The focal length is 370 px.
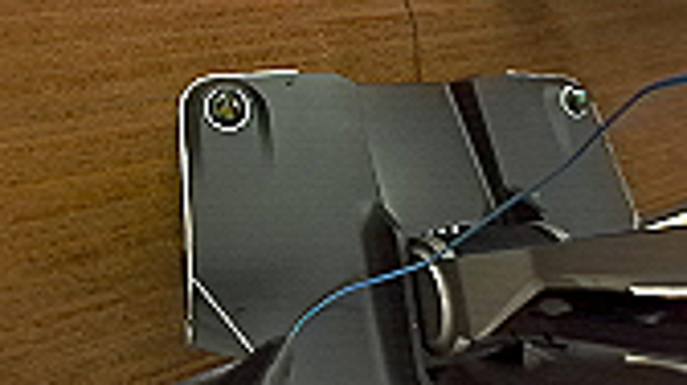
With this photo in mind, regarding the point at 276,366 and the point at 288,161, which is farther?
the point at 288,161

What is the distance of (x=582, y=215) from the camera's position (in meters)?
0.547

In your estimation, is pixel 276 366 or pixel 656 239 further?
pixel 656 239

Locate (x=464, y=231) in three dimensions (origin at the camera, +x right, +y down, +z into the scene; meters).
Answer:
(0.155, 0.050, 0.478)

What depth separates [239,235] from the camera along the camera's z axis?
0.402m

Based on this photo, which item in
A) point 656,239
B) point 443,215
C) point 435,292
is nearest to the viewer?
point 656,239

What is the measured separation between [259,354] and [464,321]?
279 mm

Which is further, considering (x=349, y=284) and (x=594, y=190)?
(x=594, y=190)

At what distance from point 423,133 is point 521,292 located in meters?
0.300

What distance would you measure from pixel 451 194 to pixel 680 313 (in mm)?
298

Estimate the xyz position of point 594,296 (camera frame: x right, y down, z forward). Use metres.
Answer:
(0.187, 0.077, 0.275)

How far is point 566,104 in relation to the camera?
58.8 centimetres

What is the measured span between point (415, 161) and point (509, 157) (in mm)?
137

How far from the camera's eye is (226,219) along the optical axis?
40.4 cm

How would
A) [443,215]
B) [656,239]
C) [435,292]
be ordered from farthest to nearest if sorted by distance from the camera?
[443,215], [435,292], [656,239]

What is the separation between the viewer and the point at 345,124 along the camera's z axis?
18.73 inches

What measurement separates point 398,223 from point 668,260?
0.300 m

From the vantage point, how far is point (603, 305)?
279 mm

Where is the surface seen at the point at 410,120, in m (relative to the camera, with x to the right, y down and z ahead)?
(0.100, -0.107, 0.551)

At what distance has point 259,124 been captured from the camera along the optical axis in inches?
17.46

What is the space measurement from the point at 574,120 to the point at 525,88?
9.5 cm

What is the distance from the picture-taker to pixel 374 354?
15.38 inches

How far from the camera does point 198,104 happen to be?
0.429 meters
